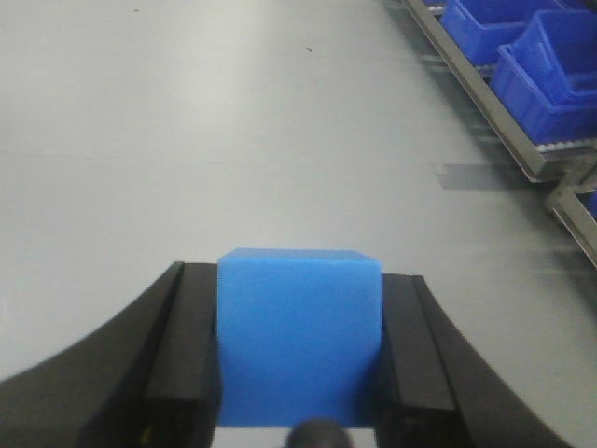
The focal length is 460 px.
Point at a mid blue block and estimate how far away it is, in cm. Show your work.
Pixel: (299, 312)
Opposite edges: (218, 337), (380, 337)
Span in the image = 380 − 218 = 162 px
True span ≈ 3.3 cm
Distance = focal length × true span ÷ span in the image = 460 × 3.3 ÷ 162 = 9.4 cm
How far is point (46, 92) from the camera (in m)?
1.662
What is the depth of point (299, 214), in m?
1.423
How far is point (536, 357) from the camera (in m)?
1.256
